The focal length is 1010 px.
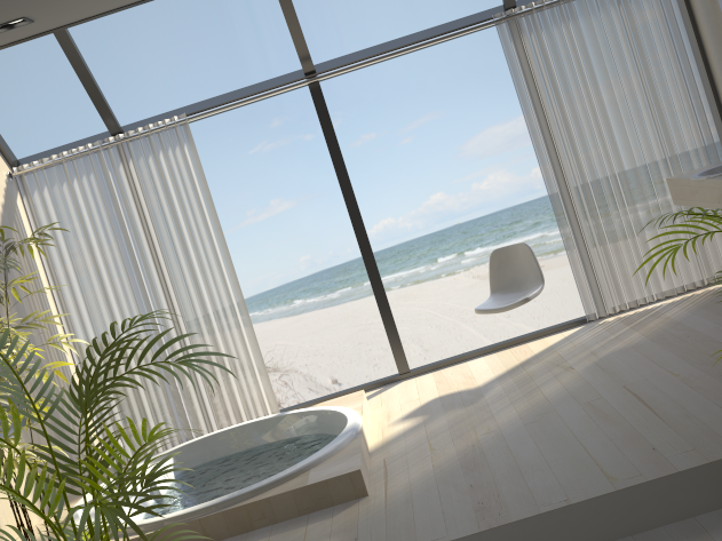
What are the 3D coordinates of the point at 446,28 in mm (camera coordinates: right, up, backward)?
(562, 1586, -6541)

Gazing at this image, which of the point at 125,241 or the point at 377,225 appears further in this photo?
the point at 377,225

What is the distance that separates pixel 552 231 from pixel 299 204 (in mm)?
4206

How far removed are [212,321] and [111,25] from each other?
1082cm

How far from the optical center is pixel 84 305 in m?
6.67

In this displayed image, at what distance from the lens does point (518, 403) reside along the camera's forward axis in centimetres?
533

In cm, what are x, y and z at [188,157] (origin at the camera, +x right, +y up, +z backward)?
(-112, 74, -653)

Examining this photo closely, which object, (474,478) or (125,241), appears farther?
(125,241)

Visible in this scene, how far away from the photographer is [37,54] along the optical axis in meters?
15.6

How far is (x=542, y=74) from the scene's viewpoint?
6448 millimetres

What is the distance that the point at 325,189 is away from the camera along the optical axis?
16857 millimetres

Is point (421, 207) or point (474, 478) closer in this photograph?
point (474, 478)

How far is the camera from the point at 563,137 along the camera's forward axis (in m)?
6.50

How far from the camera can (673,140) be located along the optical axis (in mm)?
6504

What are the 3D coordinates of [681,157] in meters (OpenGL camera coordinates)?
(2.06, 0.73, -6.52)

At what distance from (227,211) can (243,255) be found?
781 millimetres

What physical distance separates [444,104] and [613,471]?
43.4 feet

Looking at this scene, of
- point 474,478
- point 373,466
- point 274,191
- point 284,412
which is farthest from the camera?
point 274,191

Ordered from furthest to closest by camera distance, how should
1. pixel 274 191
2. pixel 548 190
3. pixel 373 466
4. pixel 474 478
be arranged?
pixel 274 191
pixel 548 190
pixel 373 466
pixel 474 478

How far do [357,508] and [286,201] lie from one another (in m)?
12.6

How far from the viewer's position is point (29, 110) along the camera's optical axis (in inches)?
608

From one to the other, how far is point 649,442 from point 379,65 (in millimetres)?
13226

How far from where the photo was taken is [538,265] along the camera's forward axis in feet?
20.6
